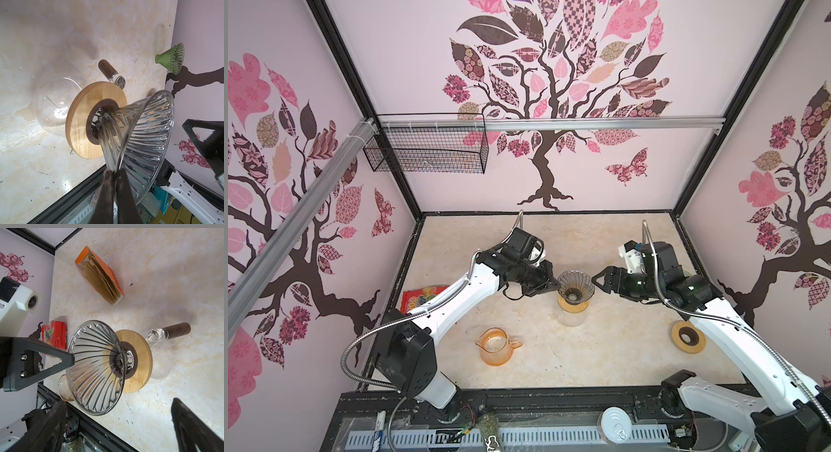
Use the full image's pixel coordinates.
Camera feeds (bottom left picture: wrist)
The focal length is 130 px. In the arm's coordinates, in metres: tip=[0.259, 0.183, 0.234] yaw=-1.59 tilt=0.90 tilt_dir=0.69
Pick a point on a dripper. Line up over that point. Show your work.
Dripper: at (97, 367)
Where the gripper would land: (184, 374)
Gap right in the image: about -0.090 m
Gap up in the image: about 0.019 m
Image right, in the arm's axes = (cos(yaw), sin(yaw)) = (cos(-1.59), sin(-1.59)) = (-0.019, -1.000)
Image up, in the arm's axes = (-sin(yaw), cos(yaw)) = (1.000, -0.019)
Move = gap right * image right + gap up * image up = -0.090 * (-0.019, -1.000) + 0.019 * (1.000, -0.019) = (0.021, 0.090) m
Goal = tip + move = (0.259, 0.183) + (0.021, 0.090) = (0.280, 0.273) m
Distance to move = sqrt(0.021^2 + 0.090^2) = 0.092 m
Lined up to begin with (within 0.02 m)? 0.092 >= 0.02, so no
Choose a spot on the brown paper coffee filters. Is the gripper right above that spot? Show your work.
Brown paper coffee filters: at (99, 276)
Where the gripper would land: (184, 374)
Gap right in the image: about -0.178 m
Gap up in the image: about 0.243 m
Image right, in the arm's axes = (cos(yaw), sin(yaw)) = (cos(-1.59), sin(-1.59)) = (-0.019, -1.000)
Image up, in the arm's axes = (-sin(yaw), cos(yaw)) = (1.000, -0.019)
Move = gap right * image right + gap up * image up = -0.178 * (-0.019, -1.000) + 0.243 * (1.000, -0.019) = (0.246, 0.173) m
Goal = tip + move = (0.259, 0.183) + (0.246, 0.173) = (0.505, 0.356) m
Distance to move = sqrt(0.246^2 + 0.173^2) = 0.301 m
Lined up (within 0.02 m)? 0.301 >= 0.02, so no
